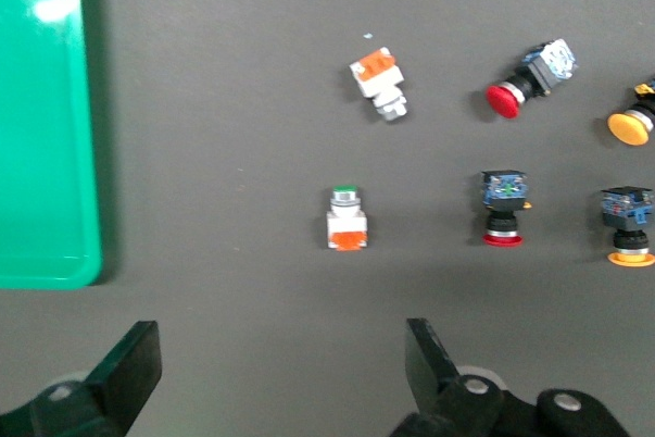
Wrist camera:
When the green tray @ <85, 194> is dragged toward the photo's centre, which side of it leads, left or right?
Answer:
right
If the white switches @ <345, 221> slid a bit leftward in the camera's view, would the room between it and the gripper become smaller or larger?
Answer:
smaller
